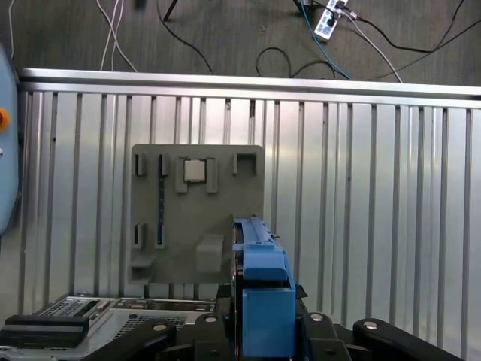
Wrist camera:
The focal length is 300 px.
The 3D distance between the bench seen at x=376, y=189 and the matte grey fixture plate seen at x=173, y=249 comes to 0.340 m.
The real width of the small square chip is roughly 0.032 m.
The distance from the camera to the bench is 0.486 m.
